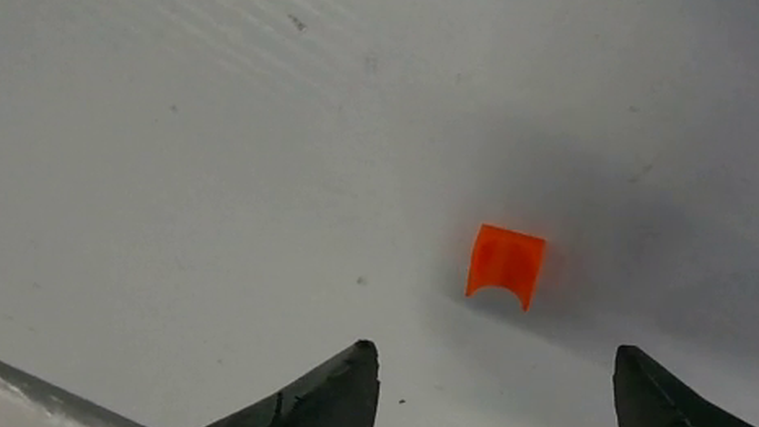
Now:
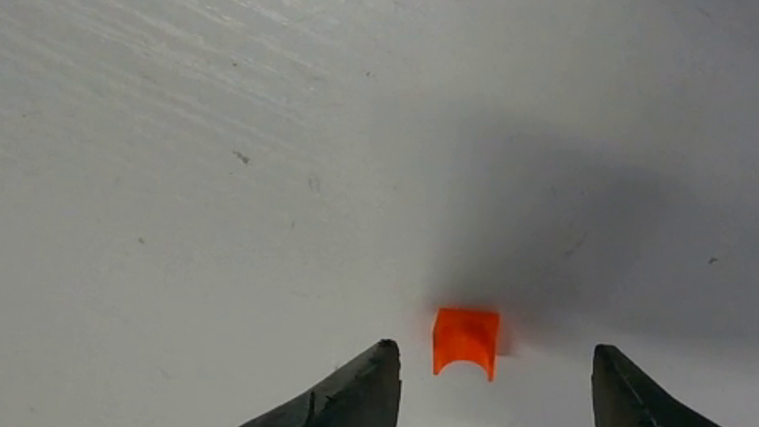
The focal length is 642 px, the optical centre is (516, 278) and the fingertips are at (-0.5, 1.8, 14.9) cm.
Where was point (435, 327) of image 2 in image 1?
[476, 244]
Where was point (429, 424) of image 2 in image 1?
[446, 354]
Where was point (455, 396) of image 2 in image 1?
[475, 337]
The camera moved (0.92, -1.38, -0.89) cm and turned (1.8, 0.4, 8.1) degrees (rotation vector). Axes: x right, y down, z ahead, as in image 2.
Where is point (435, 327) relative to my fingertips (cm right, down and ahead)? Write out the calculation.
In image 1: (476, 244)
Lens distortion: small
Corrected for the turn = (476, 244) rotated by (-1.8, -0.4, -8.1) degrees = (469, 270)
Shift in y = 270 - 327 = -57 px
Pixels from centre = 270 - 278 = -8 px
Depth = (focal length * move down - pixels from centre * move ahead) / shift = (642 * (-1.38) - (-8) * (-0.89)) / (-57) = (-885.96 - 7.12) / (-57) = -893.08 / (-57) = 15.7 cm
Right of the camera = (x - centre x) * depth / focal length = (435 - 516) * 15.7 / 642 = -2.0 cm
Down from the camera = (y - centre y) * depth / focal length = (327 - 278) * 15.7 / 642 = 1.2 cm
Offset = (right, down, depth) - fingertips = (-2.0, 1.2, 15.7) - (-0.5, 1.8, 14.9) = (-1.5, -0.6, 0.8) cm
Would the fingertips close on that exact spot? maybe
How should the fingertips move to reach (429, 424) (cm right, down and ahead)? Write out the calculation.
In image 1: (446, 354)
Lens distortion: small
Corrected for the turn = (446, 354) rotated by (-1.8, -0.4, -8.1) degrees = (454, 384)
Shift in y = 384 - 424 = -40 px
Pixels from centre = 384 - 278 = 106 px
Depth = (focal length * move down - pixels from centre * move ahead) / shift = (642 * (-1.38) - 106 * (-0.89)) / (-40) = (-885.96 - (-94.34)) / (-40) = -791.62 / (-40) = 19.8 cm
Right of the camera = (x - centre x) * depth / focal length = (429 - 516) * 19.8 / 642 = -2.7 cm
Down from the camera = (y - centre y) * depth / focal length = (424 - 278) * 19.8 / 642 = 4.5 cm
Offset = (right, down, depth) - fingertips = (-2.7, 4.5, 19.8) - (-0.5, 1.8, 14.9) = (-2.2, 2.7, 4.9) cm
Would the fingertips close on that exact spot? no
